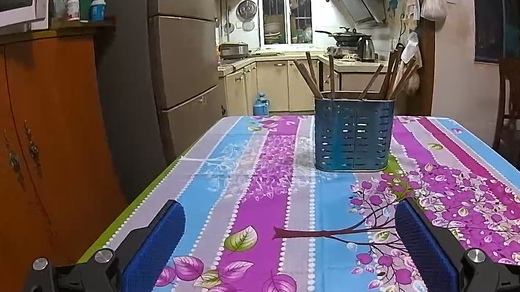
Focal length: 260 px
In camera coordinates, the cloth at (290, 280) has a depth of 26.4 cm.
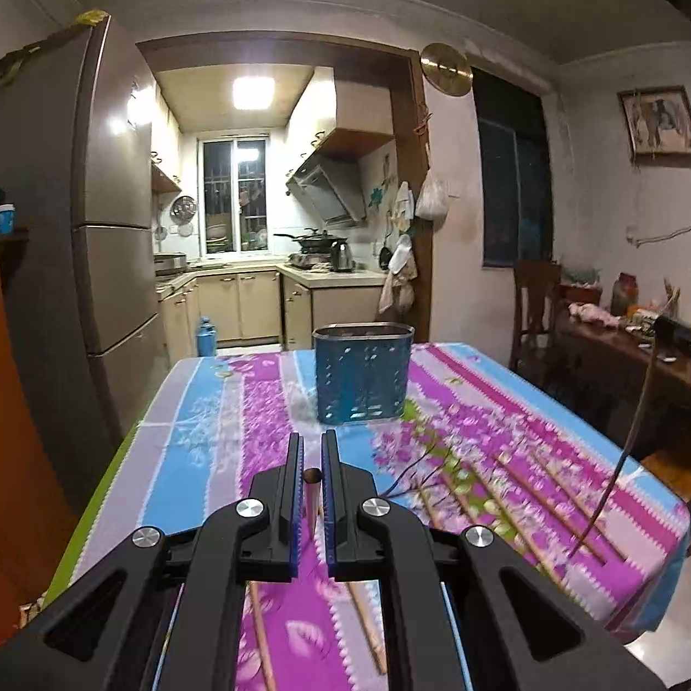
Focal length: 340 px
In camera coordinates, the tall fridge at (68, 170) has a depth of 63.5 cm.
